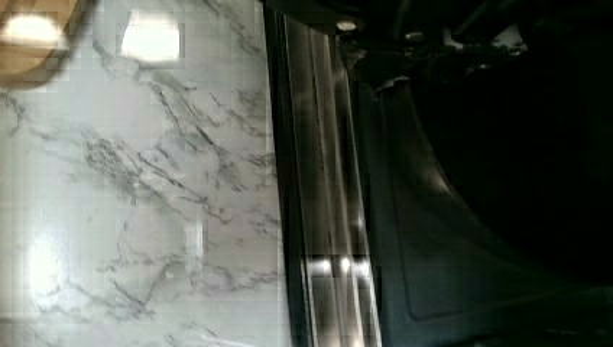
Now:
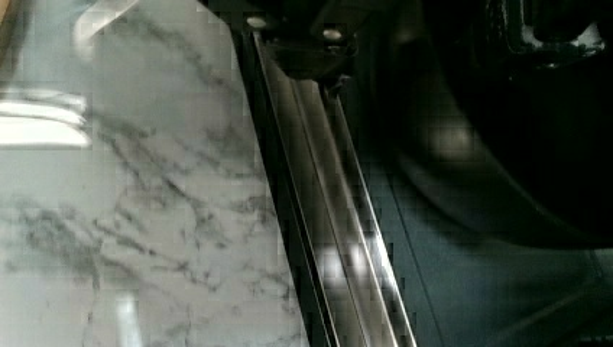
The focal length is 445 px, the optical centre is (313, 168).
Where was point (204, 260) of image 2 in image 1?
[221, 199]
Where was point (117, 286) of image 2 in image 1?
[149, 207]
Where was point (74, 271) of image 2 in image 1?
[118, 189]
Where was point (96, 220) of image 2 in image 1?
[140, 153]
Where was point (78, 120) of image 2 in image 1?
[136, 71]
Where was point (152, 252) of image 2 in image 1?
[180, 185]
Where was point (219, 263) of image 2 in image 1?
[232, 203]
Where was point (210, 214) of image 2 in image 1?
[231, 162]
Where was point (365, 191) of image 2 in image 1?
[355, 163]
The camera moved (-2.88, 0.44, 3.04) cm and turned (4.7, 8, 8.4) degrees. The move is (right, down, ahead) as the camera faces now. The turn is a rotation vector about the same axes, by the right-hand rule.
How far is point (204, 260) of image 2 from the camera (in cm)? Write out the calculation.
Same point in image 1: (221, 199)
Lens distortion: small
With the camera's turn undone = (221, 199) rotated by (-4.7, -8, -8.4) degrees = (161, 256)
Parallax in x = 161 - 204 = -43 px
Pixels from centre = 161 - 313 = -152 px
Depth = (focal length × move right - pixels from centre × move ahead) / parallax = (445 × (-2.88) - (-152) × 3.04) / (-43) = (-1281.6 - (-462.08)) / (-43) = -819.52 / (-43) = 19.1 cm
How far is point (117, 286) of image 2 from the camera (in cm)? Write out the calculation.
Same point in image 1: (149, 207)
Lens distortion: small
With the camera's turn undone = (149, 207) rotated by (-4.7, -8, -8.4) degrees = (83, 278)
Parallax in x = 83 - 117 = -34 px
Pixels from centre = 83 - 313 = -230 px
Depth = (focal length × move right - pixels from centre × move ahead) / parallax = (445 × (-2.88) - (-230) × 3.04) / (-34) = (-1281.6 - (-699.2)) / (-34) = -582.4 / (-34) = 17.1 cm
